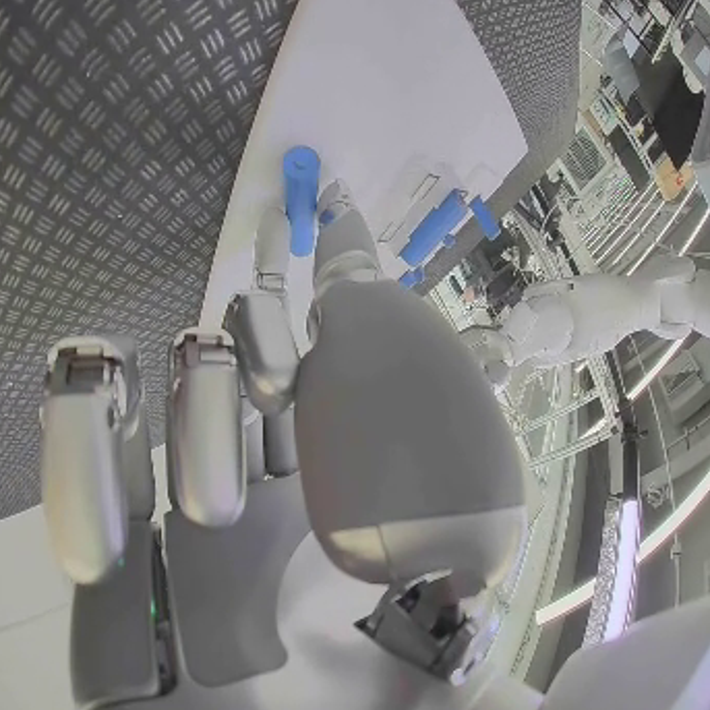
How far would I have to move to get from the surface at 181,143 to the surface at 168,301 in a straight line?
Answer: 0.079 metres
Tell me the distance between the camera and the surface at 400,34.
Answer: 0.078 metres
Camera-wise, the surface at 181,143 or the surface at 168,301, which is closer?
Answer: the surface at 181,143
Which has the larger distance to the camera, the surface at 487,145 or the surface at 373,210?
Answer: the surface at 487,145
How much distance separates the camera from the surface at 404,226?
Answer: 0.203 metres
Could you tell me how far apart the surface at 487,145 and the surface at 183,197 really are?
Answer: 0.247 metres
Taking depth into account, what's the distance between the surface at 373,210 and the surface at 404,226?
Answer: 0.036 metres
